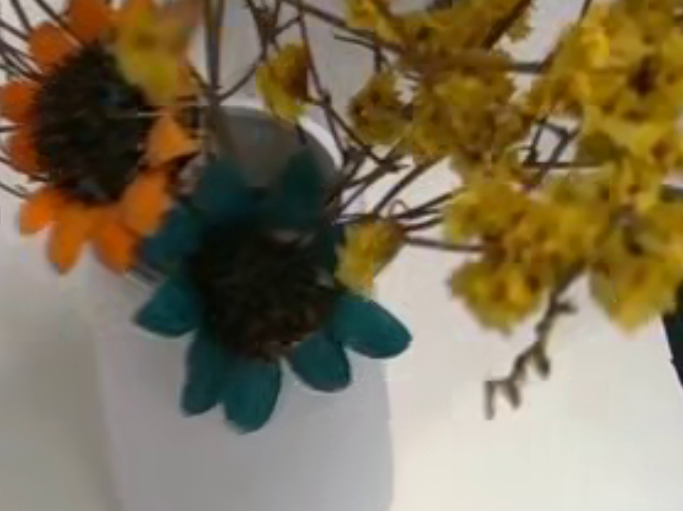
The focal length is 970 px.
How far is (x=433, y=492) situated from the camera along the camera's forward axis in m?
0.295

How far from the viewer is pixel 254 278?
17.1 cm

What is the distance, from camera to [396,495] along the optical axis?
0.293 meters

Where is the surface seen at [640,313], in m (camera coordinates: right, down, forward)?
(0.024, 0.005, 0.085)

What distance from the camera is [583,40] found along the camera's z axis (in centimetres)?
9.4

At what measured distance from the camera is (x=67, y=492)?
28.9cm

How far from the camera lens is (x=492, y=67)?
11.6 centimetres

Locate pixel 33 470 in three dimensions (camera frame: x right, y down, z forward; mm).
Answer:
(-93, 65, 291)

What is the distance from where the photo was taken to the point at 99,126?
15.3 cm

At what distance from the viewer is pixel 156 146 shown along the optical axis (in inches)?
5.85

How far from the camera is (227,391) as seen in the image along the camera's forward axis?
0.621 ft
